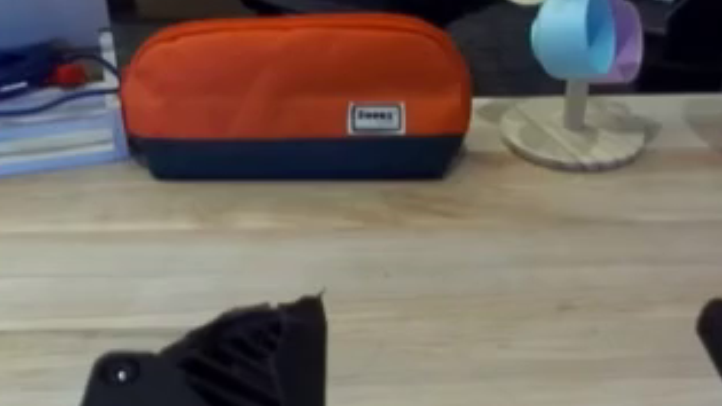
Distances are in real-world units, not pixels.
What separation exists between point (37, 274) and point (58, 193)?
0.088 m

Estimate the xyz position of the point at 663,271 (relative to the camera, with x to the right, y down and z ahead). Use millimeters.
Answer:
(174, 40, 487)

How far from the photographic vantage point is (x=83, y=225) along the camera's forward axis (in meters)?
0.520

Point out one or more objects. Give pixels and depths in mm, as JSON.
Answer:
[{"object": "orange pouch", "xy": [296, 95], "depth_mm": 545}]

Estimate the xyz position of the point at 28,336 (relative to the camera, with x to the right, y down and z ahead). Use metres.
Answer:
(-0.176, 0.070, 0.432)

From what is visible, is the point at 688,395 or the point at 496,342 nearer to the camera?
the point at 688,395

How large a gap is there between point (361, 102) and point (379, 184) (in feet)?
0.187

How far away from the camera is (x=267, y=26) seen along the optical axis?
0.541 metres

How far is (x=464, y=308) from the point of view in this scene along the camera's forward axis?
45.7 cm

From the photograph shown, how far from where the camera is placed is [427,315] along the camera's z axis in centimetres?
45.1

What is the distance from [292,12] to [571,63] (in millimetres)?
1573

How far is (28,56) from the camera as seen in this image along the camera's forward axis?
612mm

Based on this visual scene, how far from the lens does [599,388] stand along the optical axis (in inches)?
16.00

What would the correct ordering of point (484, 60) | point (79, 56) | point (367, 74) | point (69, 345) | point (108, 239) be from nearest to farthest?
1. point (69, 345)
2. point (108, 239)
3. point (367, 74)
4. point (79, 56)
5. point (484, 60)

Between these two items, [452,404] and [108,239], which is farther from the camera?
[108,239]

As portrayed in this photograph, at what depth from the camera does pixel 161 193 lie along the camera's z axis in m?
0.553

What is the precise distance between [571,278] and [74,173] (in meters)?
0.339

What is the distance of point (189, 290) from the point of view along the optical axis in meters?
0.468
